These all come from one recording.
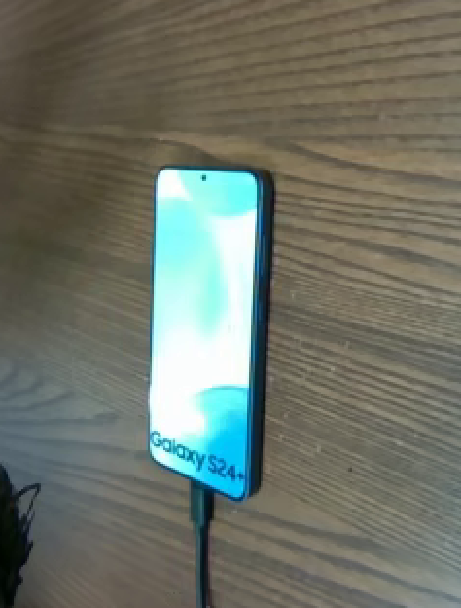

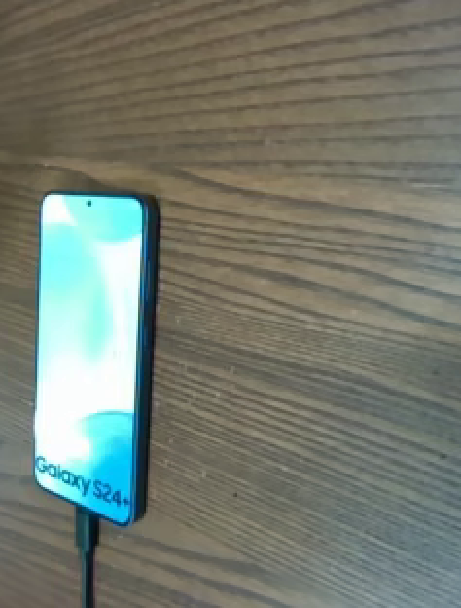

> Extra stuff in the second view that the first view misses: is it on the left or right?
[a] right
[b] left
[a]
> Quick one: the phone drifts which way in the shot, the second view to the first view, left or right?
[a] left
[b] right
[b]
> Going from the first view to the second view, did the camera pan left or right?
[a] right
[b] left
[a]
